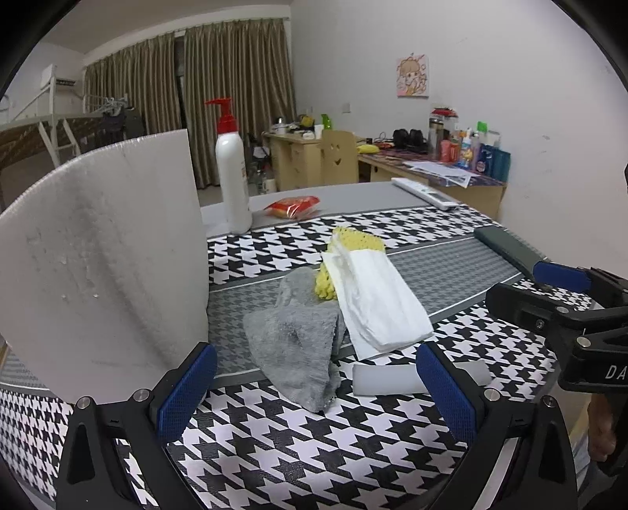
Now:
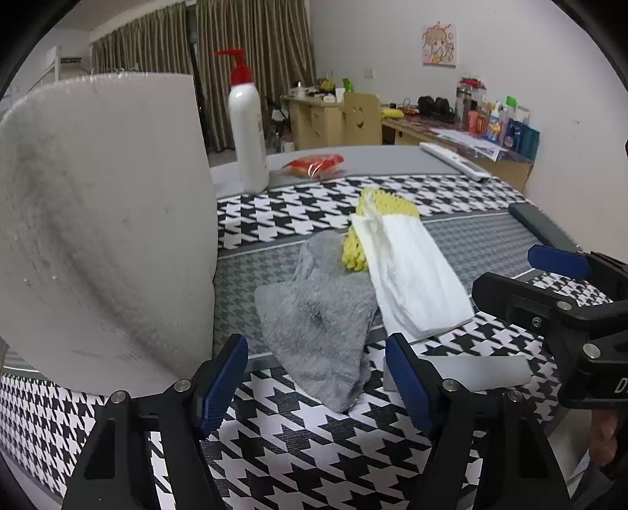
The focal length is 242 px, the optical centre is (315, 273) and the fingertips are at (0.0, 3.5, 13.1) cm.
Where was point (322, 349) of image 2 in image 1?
[299, 362]
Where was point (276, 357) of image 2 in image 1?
[262, 371]
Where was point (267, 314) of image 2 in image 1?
[253, 336]
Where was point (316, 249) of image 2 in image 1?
[293, 283]
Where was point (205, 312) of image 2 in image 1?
[202, 336]
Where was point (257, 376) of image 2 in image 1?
[247, 387]
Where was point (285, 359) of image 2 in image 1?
[269, 371]
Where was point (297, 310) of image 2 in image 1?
[278, 331]
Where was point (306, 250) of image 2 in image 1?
[285, 284]
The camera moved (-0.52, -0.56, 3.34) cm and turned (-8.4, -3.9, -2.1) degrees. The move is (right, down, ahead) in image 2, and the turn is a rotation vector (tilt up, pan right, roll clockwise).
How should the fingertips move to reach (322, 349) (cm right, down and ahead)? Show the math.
Match in image 1: (299, 362)
Lens distortion: small
Without the rotation = (299, 362) rotated by (8.4, 3.9, 2.1) degrees = (313, 323)
Disparity in y = 323 - 349 = -26 px
Pixels from centre = 323 - 273 = 50 px
Depth = (focal length * move down - pixels from centre * move ahead) / disparity = (242 * (-0.56) - 50 * 3.34) / (-26) = (-135.52 - 167) / (-26) = -302.52 / (-26) = 11.6 cm
Right of the camera = (x - centre x) * depth / focal length = (322 - 315) * 11.6 / 242 = 0.3 cm
Down from the camera = (y - centre y) * depth / focal length = (349 - 273) * 11.6 / 242 = 3.6 cm
Offset = (right, down, depth) - fingertips = (0.3, 3.6, 11.6) - (0.0, 3.5, 13.1) = (0.3, 0.1, -1.5) cm
Would closing now pinch that exact spot? yes
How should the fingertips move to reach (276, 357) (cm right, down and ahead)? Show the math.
Match in image 1: (262, 371)
Lens distortion: too large to triangulate
Depth by eye ≈ 13.1 cm
Right of the camera ≈ -2.3 cm
Down from the camera ≈ 4.8 cm
Offset = (right, down, depth) - fingertips = (-2.3, 4.8, 13.1) - (0.0, 3.5, 13.1) = (-2.3, 1.3, 0.0) cm
Would closing now pinch that exact spot? maybe
